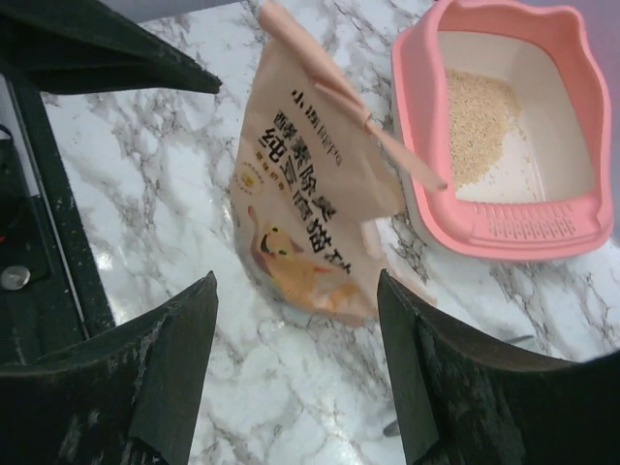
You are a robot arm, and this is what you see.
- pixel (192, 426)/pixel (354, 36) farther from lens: Pixel (354, 36).
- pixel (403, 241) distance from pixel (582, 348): 28.8 cm.
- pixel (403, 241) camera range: 53.3 cm.
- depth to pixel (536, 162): 60.7 cm.
